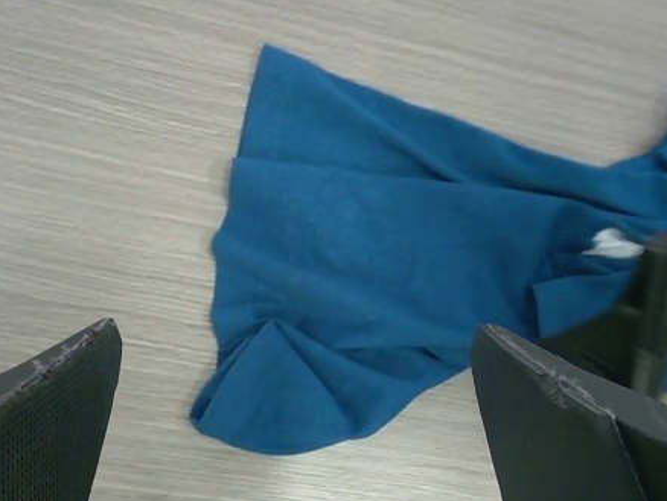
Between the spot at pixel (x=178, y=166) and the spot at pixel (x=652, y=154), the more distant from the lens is the spot at pixel (x=652, y=154).
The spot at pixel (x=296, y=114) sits 42.3 cm from the camera.
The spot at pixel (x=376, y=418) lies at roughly 34.9 cm from the camera.
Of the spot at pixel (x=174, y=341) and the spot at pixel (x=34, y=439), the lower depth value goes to the spot at pixel (x=34, y=439).
